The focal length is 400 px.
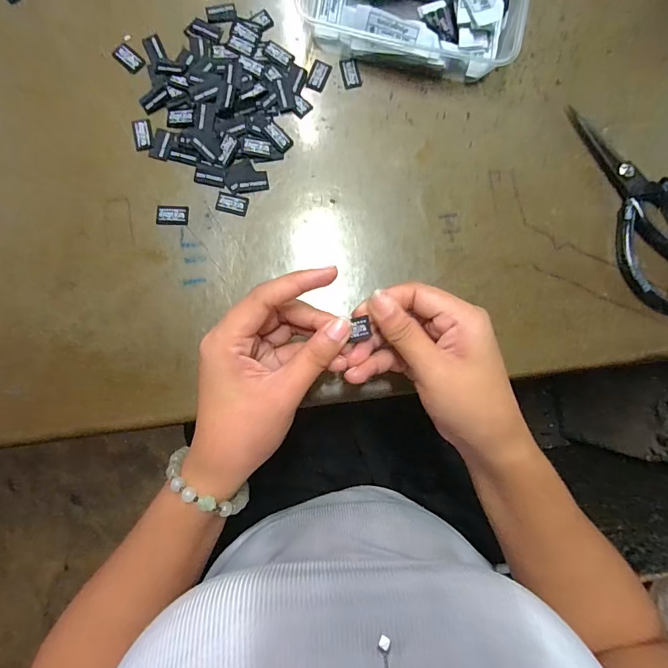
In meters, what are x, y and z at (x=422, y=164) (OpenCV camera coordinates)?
(0.072, -0.138, 0.324)

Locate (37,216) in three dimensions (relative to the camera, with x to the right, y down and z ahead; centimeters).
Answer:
(-23.1, -9.2, 31.2)

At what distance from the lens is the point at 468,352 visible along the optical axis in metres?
0.222

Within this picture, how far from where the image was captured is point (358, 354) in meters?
0.243

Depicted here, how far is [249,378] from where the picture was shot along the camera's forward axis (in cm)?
22.0

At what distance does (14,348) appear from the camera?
0.988 feet

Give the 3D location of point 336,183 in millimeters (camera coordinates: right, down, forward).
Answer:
(2, -122, 321)

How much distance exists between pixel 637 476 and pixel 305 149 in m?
0.762

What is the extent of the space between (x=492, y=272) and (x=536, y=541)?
192 mm

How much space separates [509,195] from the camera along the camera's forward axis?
32.4cm

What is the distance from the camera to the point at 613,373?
2.572ft

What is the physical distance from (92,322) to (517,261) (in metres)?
0.335

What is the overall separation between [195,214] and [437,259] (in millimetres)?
195

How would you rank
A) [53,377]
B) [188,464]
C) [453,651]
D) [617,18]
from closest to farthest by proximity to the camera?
1. [453,651]
2. [188,464]
3. [53,377]
4. [617,18]

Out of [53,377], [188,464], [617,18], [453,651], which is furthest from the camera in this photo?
[617,18]

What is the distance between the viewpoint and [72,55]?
1.064ft

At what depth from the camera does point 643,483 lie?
0.649 meters

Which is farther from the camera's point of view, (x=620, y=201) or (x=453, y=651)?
(x=620, y=201)

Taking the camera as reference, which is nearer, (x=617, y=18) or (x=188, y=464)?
(x=188, y=464)

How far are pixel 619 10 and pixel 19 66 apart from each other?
19.77 inches

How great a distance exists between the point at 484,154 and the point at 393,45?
11.1 centimetres

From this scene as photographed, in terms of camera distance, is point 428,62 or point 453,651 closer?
point 453,651

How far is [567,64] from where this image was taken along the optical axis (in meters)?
0.339
